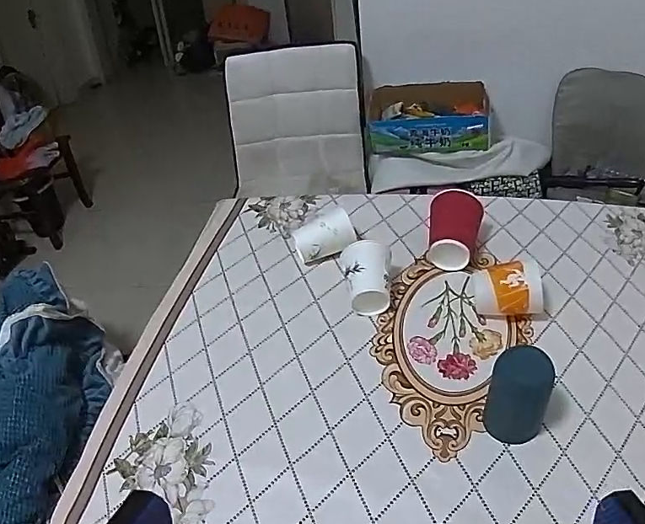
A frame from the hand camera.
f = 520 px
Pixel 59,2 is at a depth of 13 ft.
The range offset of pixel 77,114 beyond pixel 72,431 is 10 ft.
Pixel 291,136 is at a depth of 5 ft.
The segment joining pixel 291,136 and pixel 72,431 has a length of 3 ft.
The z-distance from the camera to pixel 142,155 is 10 ft.
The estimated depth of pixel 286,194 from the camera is 5 ft.
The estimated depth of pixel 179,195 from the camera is 9 ft.
